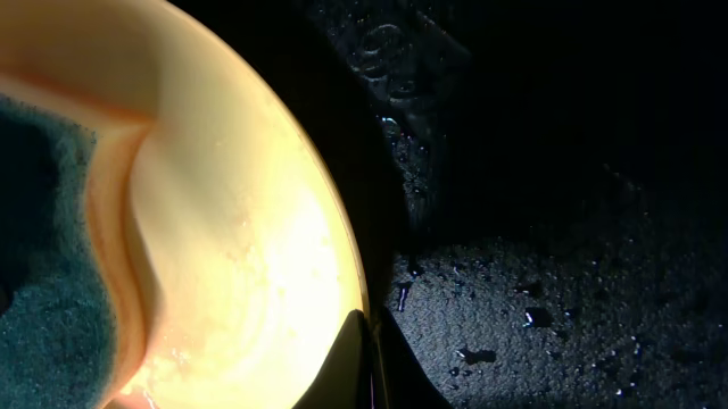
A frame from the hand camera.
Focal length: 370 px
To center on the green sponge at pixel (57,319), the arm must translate left.
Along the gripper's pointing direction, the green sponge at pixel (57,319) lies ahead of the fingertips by 43 millimetres.
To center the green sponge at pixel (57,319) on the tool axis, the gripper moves 124 millimetres left and 35 millimetres down.
